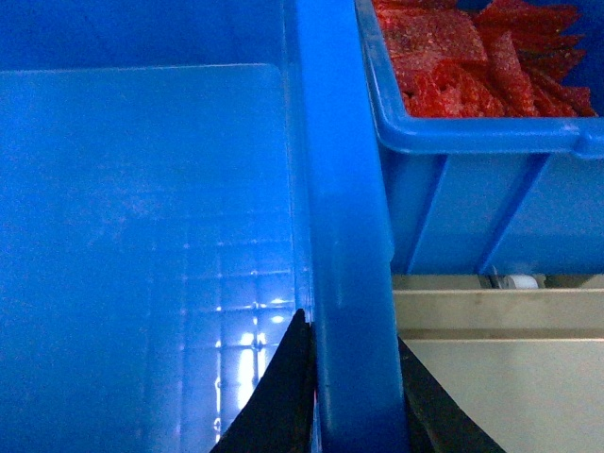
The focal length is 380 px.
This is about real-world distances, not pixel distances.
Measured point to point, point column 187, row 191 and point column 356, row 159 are 200 mm apart.
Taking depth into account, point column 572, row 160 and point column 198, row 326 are 257 mm apart.
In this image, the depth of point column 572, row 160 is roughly 243 mm.
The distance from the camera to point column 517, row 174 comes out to 256 mm.
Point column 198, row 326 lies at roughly 226 mm from the camera.
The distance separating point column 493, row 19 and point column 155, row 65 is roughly 461 mm.
